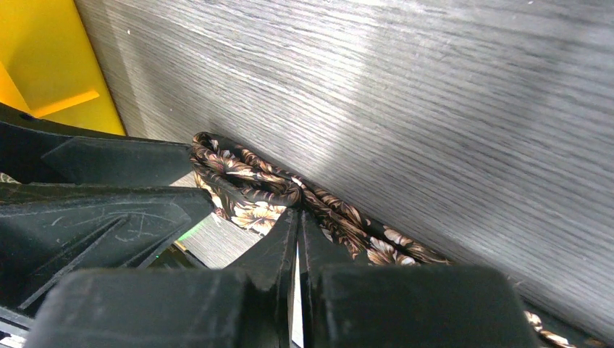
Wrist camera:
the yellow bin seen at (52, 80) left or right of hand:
Left
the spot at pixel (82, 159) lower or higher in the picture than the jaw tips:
Higher
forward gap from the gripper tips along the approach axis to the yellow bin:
8.8 cm
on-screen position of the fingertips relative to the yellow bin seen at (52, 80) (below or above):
Below
